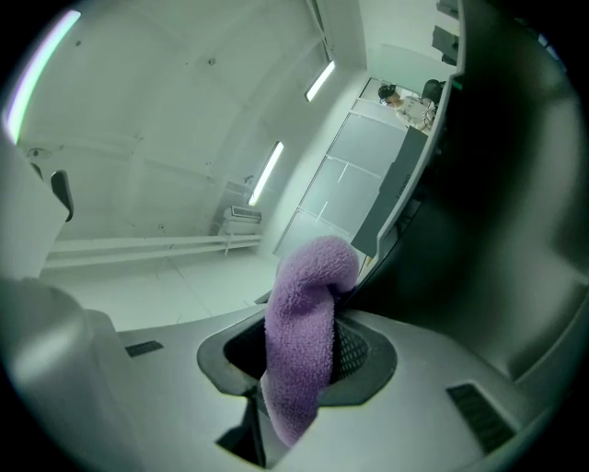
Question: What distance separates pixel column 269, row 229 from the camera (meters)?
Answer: approx. 3.12 m

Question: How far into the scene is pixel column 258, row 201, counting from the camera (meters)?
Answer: approx. 3.21 m

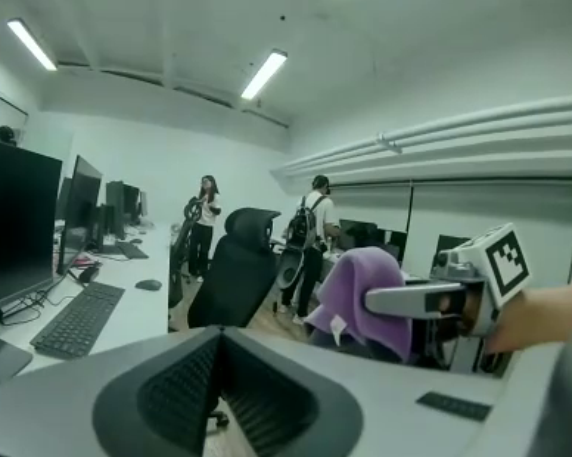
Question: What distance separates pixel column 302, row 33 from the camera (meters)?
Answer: approx. 2.36 m

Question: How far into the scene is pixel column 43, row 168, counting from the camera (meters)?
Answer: approx. 0.28 m

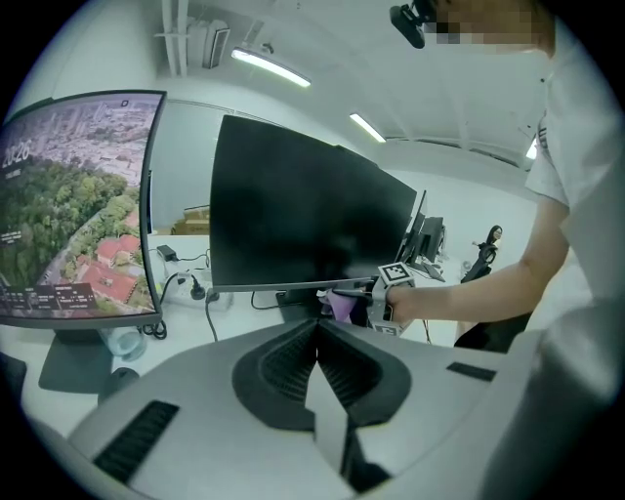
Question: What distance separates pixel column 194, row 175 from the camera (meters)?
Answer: approx. 1.82 m

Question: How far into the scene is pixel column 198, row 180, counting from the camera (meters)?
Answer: approx. 1.89 m

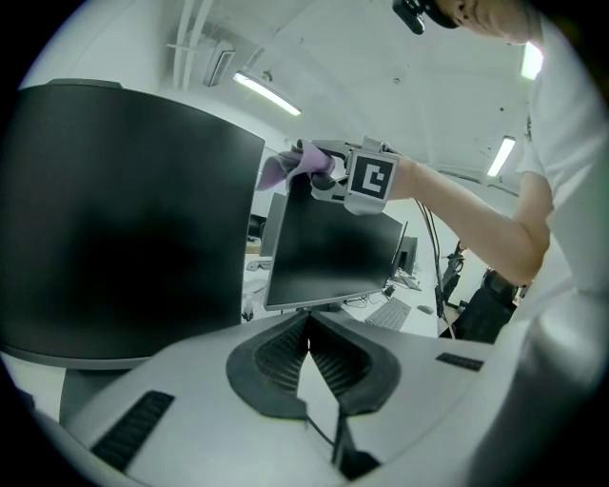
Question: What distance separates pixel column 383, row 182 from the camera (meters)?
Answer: approx. 0.15 m

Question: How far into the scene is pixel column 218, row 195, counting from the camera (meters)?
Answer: approx. 0.15 m

